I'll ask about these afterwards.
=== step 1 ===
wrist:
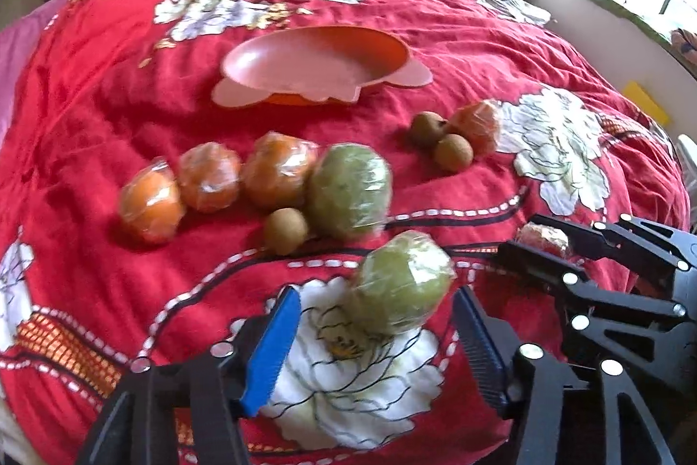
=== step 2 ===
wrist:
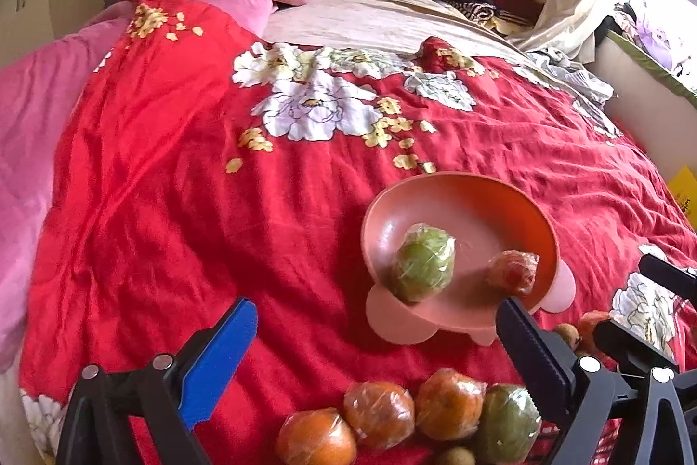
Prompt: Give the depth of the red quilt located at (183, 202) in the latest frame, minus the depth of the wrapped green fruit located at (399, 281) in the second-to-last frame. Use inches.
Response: 4 in.

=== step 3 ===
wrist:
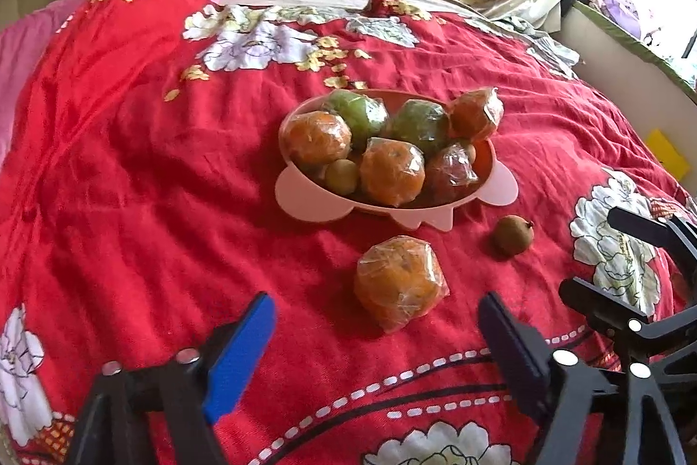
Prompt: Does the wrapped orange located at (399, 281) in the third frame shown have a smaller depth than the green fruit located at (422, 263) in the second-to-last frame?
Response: Yes.

